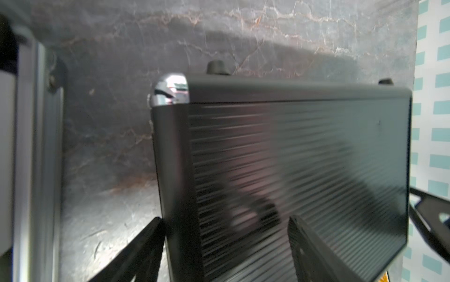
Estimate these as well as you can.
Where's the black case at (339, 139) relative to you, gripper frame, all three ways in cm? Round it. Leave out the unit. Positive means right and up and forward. 9, 3, 5
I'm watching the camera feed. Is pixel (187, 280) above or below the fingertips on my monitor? below
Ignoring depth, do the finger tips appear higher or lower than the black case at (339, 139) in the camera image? lower
